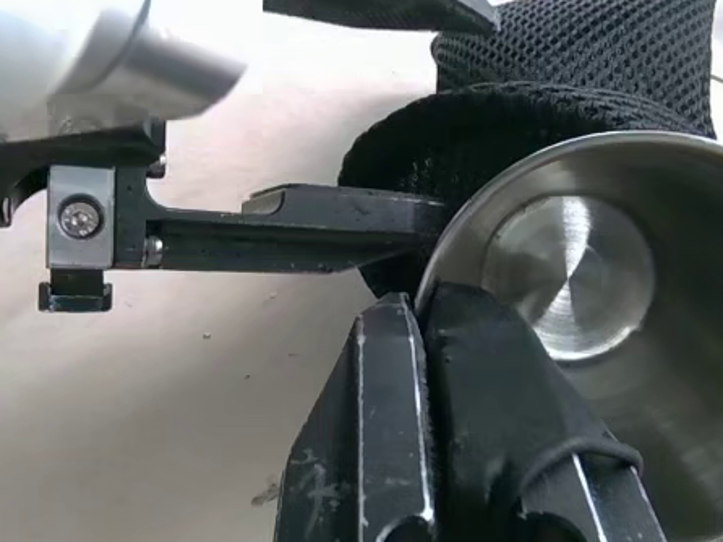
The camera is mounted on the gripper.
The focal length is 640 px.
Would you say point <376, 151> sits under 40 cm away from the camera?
Yes
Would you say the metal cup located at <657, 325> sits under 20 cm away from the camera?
Yes
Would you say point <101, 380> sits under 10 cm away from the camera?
No
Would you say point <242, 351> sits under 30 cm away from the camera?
Yes
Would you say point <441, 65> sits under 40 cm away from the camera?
Yes
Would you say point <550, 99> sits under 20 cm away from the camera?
Yes
